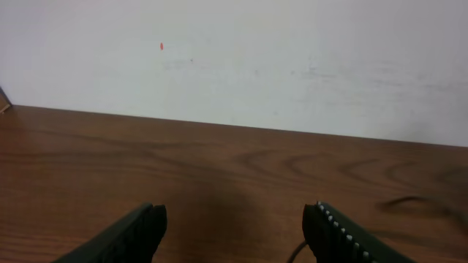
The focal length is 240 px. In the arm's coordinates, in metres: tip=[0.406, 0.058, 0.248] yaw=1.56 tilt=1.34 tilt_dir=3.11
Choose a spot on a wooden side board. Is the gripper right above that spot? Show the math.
Wooden side board: pixel (90, 164)
Going straight down, the gripper lands: below the picture
Error right in the picture ≈ -0.246 m
Error up in the picture ≈ 0.245 m
Picture right, in the arm's axes = (cos(yaw), sin(yaw)) = (cos(1.56), sin(1.56)) = (0.011, 1.000)
Picture up, in the arm's axes = (-sin(yaw), cos(yaw)) = (-1.000, 0.011)
Move = error right × picture right + error up × picture up = -0.246 × (0.011, 1.000) + 0.245 × (-1.000, 0.011) = (-0.248, -0.243) m
New position = tip + move = (0.406, 0.058) + (-0.248, -0.243) = (0.158, -0.185) m
Distance to move = √((-0.248)² + (-0.243)²) = 0.347 m
Lined up (within 0.02 m)? 0.347 ≥ 0.02, so no
